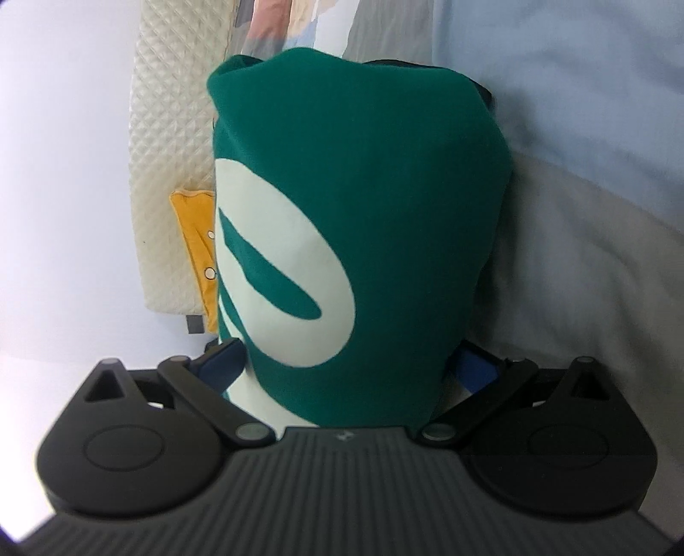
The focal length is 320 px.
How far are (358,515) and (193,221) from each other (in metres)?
1.162

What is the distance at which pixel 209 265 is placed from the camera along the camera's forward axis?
1.120m

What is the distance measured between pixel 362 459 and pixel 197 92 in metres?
1.191

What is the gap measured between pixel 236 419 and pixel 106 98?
1.353 metres

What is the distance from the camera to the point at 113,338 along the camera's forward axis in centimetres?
134.6

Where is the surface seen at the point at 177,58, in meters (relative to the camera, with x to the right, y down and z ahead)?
(-0.593, -0.719, 0.804)

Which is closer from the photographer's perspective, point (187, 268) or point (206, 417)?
point (206, 417)

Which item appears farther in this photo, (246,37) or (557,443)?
(246,37)

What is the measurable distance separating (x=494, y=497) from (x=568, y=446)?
0.064 feet

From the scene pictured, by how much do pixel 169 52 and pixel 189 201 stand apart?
56.7 centimetres

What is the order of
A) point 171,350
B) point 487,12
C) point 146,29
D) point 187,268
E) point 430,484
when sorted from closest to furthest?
point 430,484 < point 487,12 < point 146,29 < point 187,268 < point 171,350

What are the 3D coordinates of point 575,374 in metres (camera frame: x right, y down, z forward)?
(0.062, 0.030, 0.066)

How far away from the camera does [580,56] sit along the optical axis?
72 mm

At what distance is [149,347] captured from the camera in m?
1.468

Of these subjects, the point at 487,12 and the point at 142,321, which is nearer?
the point at 487,12

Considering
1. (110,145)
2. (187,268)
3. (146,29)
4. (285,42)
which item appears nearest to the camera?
(285,42)

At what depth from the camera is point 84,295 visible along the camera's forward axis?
3.850ft

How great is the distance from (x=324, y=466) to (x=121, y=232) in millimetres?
1462

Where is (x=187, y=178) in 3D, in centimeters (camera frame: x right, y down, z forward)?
(-60.3, -32.8, 104.9)

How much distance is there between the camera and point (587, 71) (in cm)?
7.1

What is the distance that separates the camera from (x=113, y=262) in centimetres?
116.6

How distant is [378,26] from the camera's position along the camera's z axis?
8.16 inches

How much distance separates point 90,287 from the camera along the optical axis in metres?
1.169
